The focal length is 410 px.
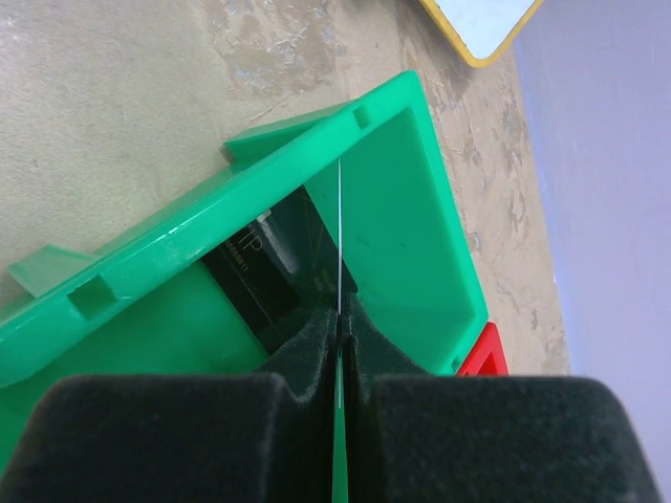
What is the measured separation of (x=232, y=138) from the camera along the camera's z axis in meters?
0.176

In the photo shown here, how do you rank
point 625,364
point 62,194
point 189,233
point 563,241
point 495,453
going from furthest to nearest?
point 625,364, point 563,241, point 62,194, point 189,233, point 495,453

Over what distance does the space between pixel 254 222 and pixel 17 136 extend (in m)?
0.087

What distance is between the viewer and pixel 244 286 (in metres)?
0.184

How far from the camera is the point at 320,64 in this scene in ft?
0.708

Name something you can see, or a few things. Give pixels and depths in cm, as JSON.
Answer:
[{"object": "thin card", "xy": [341, 232], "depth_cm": 20.5}]

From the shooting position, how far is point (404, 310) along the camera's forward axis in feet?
0.692

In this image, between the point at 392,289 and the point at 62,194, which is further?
the point at 392,289

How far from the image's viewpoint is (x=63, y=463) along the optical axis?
3.0 centimetres

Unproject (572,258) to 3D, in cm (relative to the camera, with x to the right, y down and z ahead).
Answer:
(26.1, 0.1, 46.3)

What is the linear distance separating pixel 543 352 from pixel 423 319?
334mm

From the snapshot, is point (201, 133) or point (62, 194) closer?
point (62, 194)

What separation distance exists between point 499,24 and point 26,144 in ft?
0.912

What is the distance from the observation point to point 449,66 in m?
0.300

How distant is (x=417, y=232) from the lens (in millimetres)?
176

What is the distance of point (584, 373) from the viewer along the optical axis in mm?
549

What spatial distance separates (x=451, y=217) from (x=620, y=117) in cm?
30.0

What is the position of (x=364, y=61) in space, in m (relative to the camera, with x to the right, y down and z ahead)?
(0.013, -0.114, 0.239)
